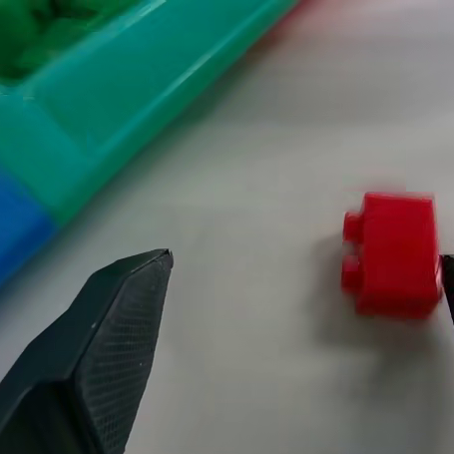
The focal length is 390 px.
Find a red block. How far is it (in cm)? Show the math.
Position in the image: (395, 254)
Opposite edges: (391, 315), (394, 192)
Span in the image = √((394 − 391)² + (315 − 192)²) = 123 px
Real span ≈ 3.5 cm
Distance from the camera = focal length × real span / span in the image = 390 × 3.5 / 123 = 11.1 cm
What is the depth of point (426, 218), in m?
0.11
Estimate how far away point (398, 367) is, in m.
0.10
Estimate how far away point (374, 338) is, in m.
0.11
